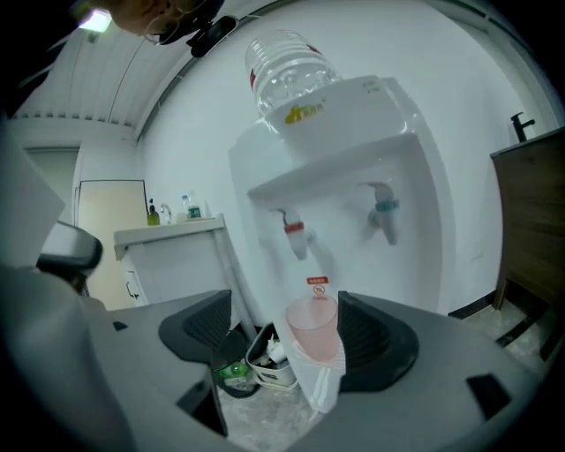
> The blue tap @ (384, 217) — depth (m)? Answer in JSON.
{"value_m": 0.12}
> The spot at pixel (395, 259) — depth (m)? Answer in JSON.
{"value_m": 0.15}
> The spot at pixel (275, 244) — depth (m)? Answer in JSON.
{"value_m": 0.22}
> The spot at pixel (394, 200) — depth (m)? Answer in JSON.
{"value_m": 0.11}
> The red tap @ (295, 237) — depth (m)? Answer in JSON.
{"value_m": 0.16}
